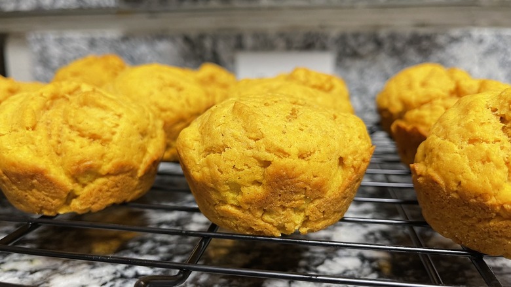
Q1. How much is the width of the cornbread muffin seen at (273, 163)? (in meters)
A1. 0.069 meters

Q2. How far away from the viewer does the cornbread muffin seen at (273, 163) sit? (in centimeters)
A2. 18.9 centimeters

